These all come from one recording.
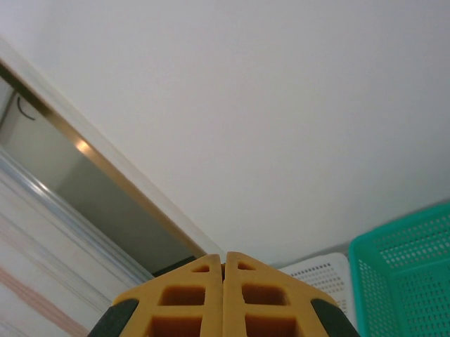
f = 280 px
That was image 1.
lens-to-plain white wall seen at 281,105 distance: 60.6 centimeters
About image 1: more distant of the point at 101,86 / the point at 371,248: the point at 101,86
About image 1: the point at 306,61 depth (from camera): 54.3 centimeters
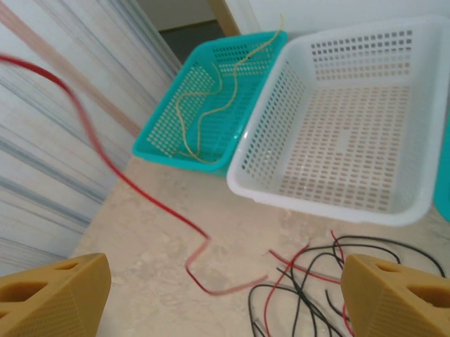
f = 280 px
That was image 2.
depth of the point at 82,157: 73.7 centimeters
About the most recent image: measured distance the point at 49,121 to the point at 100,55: 21.7 centimeters
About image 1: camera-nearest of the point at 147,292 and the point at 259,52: the point at 147,292
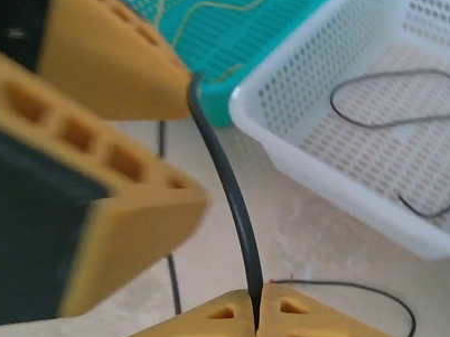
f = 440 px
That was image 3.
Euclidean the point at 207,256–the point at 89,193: 36.1 centimeters
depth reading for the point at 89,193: 8.3 centimeters
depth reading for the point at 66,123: 9.5 centimeters
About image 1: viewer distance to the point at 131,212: 327.3 centimeters
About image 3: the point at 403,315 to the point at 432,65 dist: 32.1 centimeters
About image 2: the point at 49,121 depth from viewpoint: 66.6 centimeters
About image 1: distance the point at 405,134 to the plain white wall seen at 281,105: 25.6 centimeters
